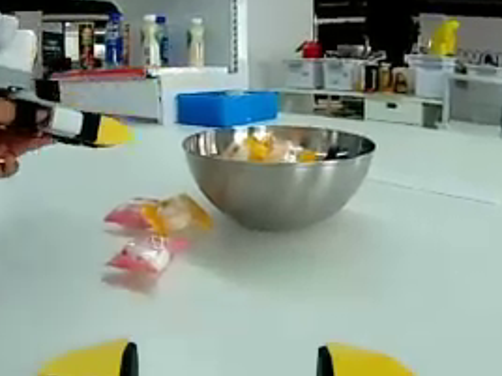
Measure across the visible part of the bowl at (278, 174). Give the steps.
Physical size: about 15.8 cm
Opposite edges: (193, 177), (364, 177)
Size in the image = 364 - 193 = 171 px
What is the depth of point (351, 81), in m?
2.656
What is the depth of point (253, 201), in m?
0.342
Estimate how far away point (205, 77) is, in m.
1.256
